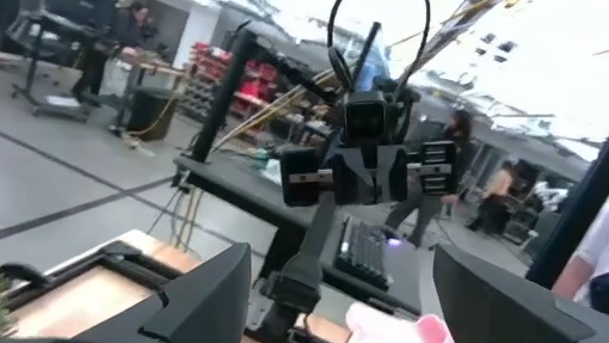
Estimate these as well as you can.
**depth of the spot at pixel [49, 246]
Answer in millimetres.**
Estimated at 2162 millimetres.

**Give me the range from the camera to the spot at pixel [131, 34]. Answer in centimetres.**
It's roughly 440.0 centimetres from the lens.

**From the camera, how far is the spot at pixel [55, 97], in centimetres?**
Depth: 412.2 centimetres.

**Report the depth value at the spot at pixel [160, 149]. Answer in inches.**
175.2 inches from the camera.

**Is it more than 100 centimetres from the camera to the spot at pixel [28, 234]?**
Yes.

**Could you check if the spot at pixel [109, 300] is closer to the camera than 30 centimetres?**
No.

